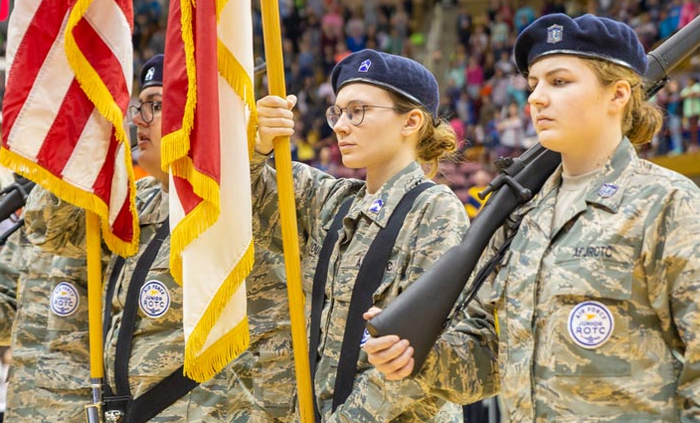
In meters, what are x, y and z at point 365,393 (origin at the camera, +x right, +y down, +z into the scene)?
(0.04, 0.45, 3.07)

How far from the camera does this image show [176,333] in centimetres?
386

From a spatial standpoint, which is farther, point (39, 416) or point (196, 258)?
point (39, 416)

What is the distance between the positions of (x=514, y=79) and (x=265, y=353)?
755 inches

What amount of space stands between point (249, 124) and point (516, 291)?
1228 millimetres

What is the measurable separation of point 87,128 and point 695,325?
8.17ft

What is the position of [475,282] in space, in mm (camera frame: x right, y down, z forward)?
(294, 165, 2873)

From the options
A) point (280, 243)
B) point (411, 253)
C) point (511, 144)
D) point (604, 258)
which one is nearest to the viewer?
point (604, 258)

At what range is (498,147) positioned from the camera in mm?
20314

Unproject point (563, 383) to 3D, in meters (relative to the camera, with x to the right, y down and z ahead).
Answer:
(0.45, 0.36, 2.58)

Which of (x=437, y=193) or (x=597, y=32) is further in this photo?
(x=437, y=193)

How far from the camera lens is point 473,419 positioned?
13146 millimetres

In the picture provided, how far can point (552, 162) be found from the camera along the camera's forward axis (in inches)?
117

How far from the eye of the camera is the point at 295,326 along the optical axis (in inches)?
130

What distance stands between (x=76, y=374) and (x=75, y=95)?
1.04m

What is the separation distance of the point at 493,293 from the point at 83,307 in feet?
6.98

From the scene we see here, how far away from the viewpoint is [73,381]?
179 inches

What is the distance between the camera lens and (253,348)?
392cm

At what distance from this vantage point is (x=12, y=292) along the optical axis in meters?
5.09

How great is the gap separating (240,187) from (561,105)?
116 cm

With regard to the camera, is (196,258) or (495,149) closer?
(196,258)

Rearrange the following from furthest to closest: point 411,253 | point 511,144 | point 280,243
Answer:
point 511,144, point 280,243, point 411,253

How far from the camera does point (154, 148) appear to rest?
13.9 feet
